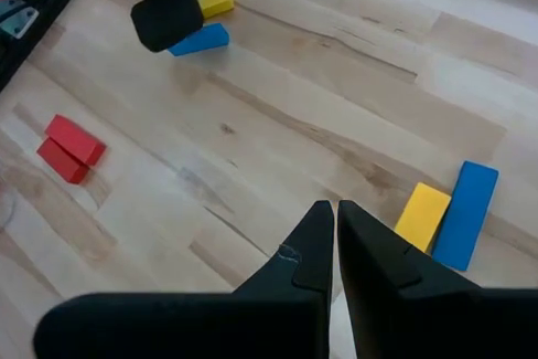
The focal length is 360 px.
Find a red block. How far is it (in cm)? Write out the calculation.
Pixel: (72, 137)
Edge pixels: (67, 151), (82, 130)
Span in pixels = √((82 − 67)² + (151 − 130)²) = 26 px
True span ≈ 3.2 cm
Distance from the camera = focal length × true span / span in pixels = 360 × 3.2 / 26 = 44.3 cm
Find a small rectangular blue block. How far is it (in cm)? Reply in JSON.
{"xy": [466, 213], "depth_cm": 30.0}
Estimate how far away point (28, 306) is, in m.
0.41
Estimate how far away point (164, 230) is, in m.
0.39
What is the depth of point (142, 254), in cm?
38.8
